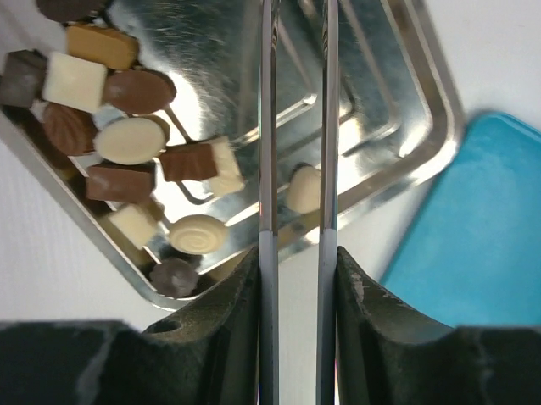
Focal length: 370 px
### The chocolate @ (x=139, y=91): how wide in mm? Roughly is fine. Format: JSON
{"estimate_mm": 24}

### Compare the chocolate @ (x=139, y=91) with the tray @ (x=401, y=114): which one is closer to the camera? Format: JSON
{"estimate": "chocolate"}

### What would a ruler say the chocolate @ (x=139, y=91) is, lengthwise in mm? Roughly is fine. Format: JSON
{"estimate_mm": 38}

